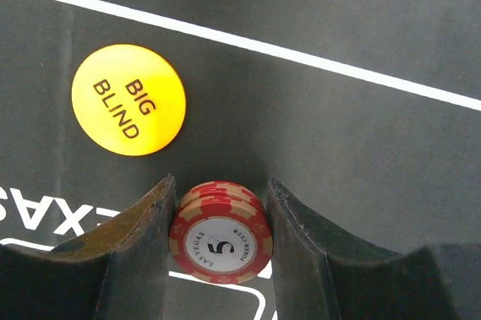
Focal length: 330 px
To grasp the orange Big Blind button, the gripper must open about 0.049 m.
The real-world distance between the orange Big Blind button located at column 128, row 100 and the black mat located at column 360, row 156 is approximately 0.108 m.
